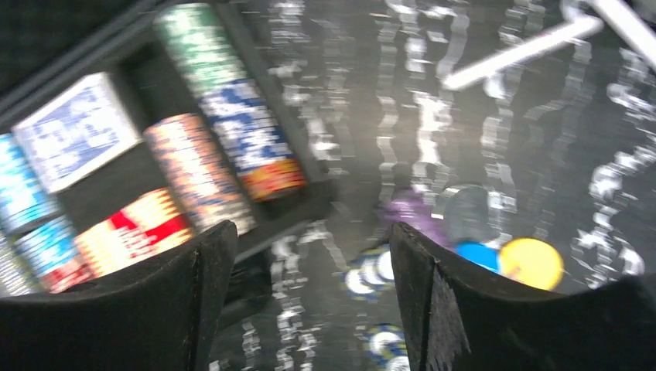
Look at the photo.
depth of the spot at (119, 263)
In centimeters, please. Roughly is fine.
28 centimeters.

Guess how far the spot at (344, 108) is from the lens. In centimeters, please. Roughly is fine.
30 centimeters.

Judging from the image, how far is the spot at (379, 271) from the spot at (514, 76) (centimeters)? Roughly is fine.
21 centimeters.

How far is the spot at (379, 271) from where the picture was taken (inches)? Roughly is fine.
12 inches.

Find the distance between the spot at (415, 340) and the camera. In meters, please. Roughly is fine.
0.11 meters.

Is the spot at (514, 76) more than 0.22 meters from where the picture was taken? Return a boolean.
True

